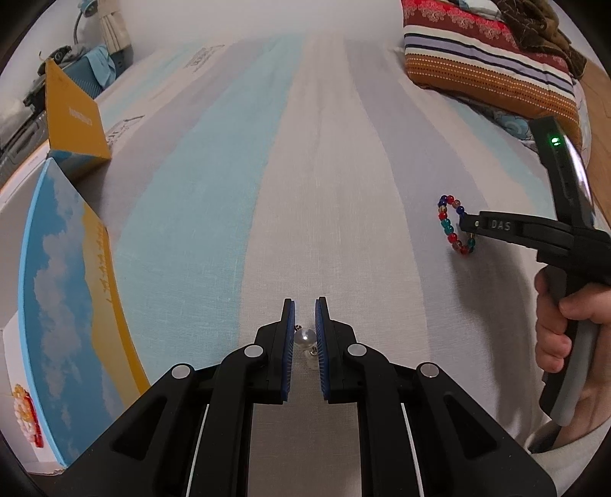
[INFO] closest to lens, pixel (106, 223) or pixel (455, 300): pixel (455, 300)
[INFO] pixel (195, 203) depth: 0.222m
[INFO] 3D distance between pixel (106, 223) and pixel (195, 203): 0.124m
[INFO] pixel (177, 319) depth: 0.163m
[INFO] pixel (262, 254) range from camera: 0.195m
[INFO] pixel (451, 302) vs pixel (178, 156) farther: pixel (178, 156)
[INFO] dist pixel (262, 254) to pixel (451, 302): 0.173m
